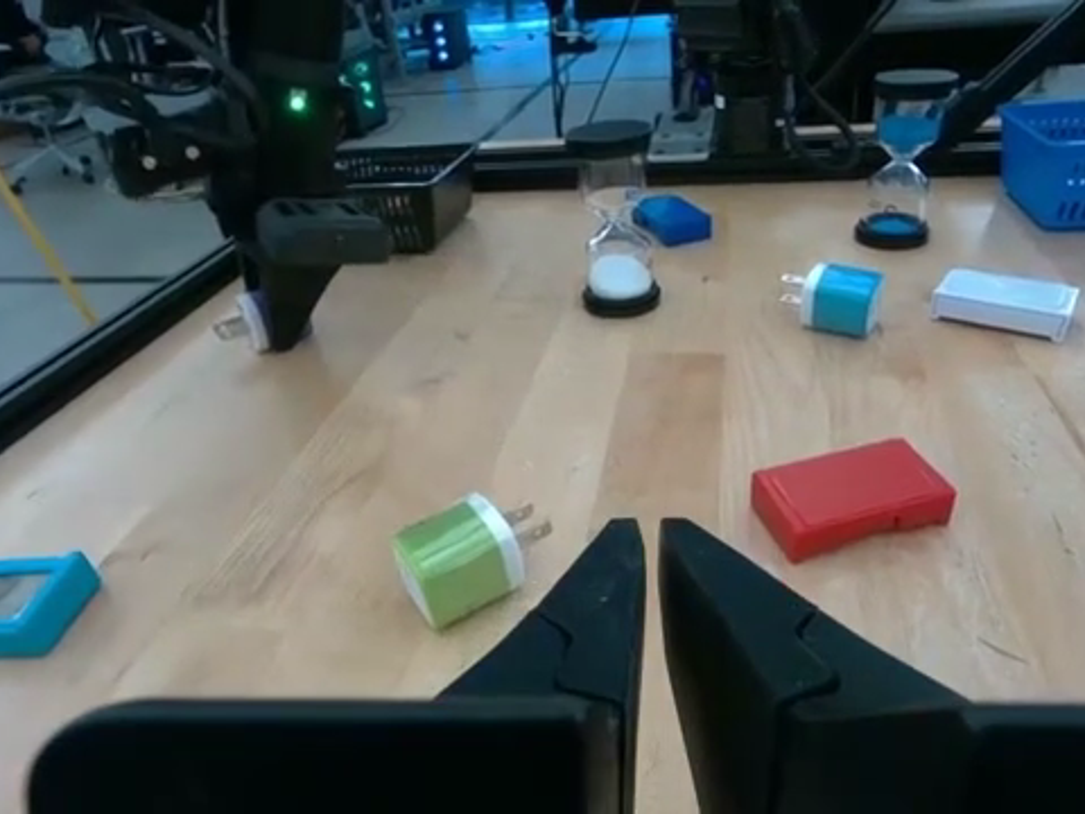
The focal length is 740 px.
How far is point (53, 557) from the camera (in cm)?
26.2
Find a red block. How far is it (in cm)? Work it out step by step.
Location: (853, 491)
Opposite edges: (762, 520), (939, 474)
Span in pixels = sqrt((939 - 762)**2 + (520 - 474)**2) = 183 px
Actual span ~ 6.4 cm
Depth = focal length * actual span / span in pixels = 740 * 6.4 / 183 = 25.9 cm
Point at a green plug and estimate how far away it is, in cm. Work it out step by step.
Location: (457, 561)
Opposite edges: (451, 506), (499, 599)
Span in pixels = sqrt((499 - 451)**2 + (599 - 506)**2) = 105 px
Actual span ~ 3.4 cm
Depth = focal length * actual span / span in pixels = 740 * 3.4 / 105 = 24.0 cm
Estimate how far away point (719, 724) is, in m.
0.076
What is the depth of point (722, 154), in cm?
60.6
